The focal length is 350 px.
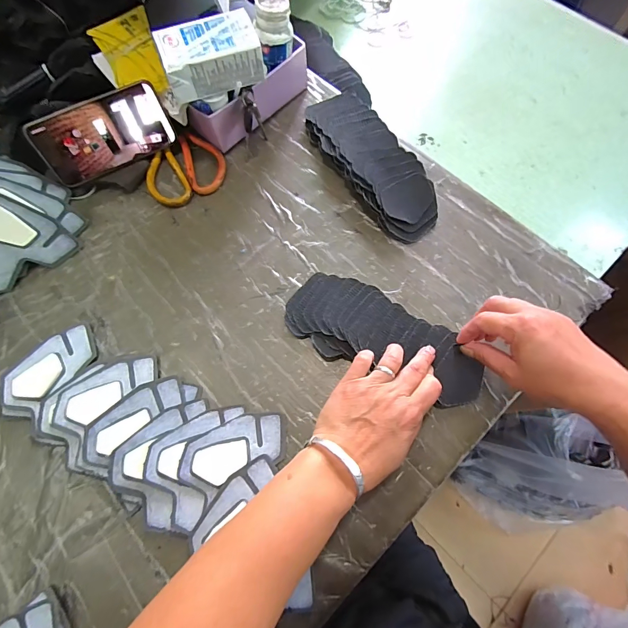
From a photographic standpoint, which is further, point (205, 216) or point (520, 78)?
point (520, 78)

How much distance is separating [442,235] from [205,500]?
38.8 centimetres

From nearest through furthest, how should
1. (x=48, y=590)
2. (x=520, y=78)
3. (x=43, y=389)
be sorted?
1. (x=48, y=590)
2. (x=43, y=389)
3. (x=520, y=78)

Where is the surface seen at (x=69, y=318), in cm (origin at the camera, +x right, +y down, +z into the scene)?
(-28.9, 0.5, 41.7)

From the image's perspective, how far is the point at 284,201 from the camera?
0.46 metres

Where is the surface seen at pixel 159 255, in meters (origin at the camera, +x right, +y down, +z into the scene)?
(-0.192, -0.073, 0.441)

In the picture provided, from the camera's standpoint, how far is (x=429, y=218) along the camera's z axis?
430 mm

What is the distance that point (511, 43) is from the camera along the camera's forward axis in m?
0.59

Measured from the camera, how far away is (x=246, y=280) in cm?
42.6

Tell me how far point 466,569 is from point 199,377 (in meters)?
1.02

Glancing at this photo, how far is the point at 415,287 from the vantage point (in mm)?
411

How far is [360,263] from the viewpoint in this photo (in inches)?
16.73

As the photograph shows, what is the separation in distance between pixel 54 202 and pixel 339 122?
1.236 ft

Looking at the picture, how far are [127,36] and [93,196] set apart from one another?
0.21m

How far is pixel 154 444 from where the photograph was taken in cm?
34.9

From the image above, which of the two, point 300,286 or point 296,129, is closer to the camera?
point 300,286

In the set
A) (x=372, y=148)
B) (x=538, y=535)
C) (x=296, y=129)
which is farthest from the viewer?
(x=538, y=535)

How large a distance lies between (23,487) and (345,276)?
0.40 m

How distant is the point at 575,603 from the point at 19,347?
1.28m

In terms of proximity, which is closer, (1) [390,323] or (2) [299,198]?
(1) [390,323]

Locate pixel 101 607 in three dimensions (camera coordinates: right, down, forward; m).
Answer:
(-0.189, 0.261, 0.314)

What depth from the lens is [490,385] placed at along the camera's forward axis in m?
0.37

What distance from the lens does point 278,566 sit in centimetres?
23.4
